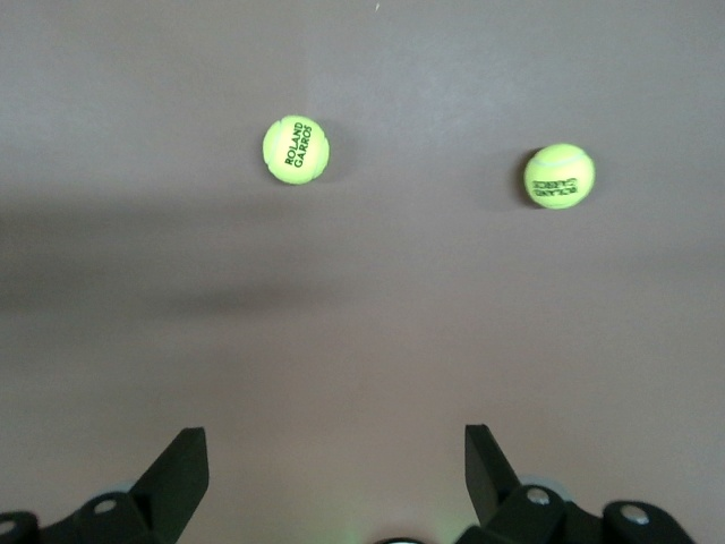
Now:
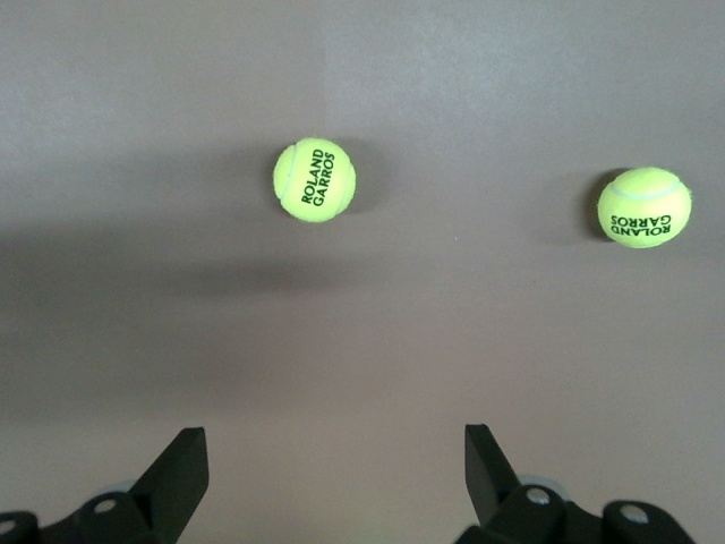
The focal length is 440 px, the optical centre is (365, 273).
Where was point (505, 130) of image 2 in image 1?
[450, 115]
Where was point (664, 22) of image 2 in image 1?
[568, 33]
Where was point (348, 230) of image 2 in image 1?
[323, 196]
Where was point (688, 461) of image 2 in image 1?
[616, 405]
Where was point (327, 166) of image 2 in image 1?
[306, 135]
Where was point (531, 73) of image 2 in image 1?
[469, 70]
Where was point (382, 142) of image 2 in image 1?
[351, 123]
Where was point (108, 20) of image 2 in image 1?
[132, 21]
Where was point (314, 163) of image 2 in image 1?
[295, 133]
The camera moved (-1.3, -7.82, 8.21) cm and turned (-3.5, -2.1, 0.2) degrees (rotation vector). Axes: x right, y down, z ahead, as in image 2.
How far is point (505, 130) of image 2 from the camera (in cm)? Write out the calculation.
In image 1: (450, 115)
Lens distortion: small
Without the rotation = (450, 115) rotated by (3.5, 2.1, -0.2) degrees = (469, 82)
Disparity in y = 82 − 130 = -48 px
Pixels from centre = 82 − 273 = -191 px
Depth = (focal length × move down − pixels from centre × move ahead) / disparity = (440 × (-7.82) − (-191) × 8.21) / (-48) = (-3440.8 − (-1568.11)) / (-48) = -1872.69 / (-48) = 39.0 cm
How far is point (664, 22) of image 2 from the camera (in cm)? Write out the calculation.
In image 1: (568, 33)
Lens distortion: small
Without the rotation = (568, 33) rotated by (3.5, 2.1, -0.2) degrees = (595, -9)
Disparity in x = 595 − 664 = -69 px
Pixels from centre = 595 − 365 = 230 px
Depth = (focal length × move right − pixels from centre × move ahead) / disparity = (440 × (-1.3) − 230 × 8.21) / (-69) = (-572 − 1888.3) / (-69) = -2460.3 / (-69) = 35.7 cm
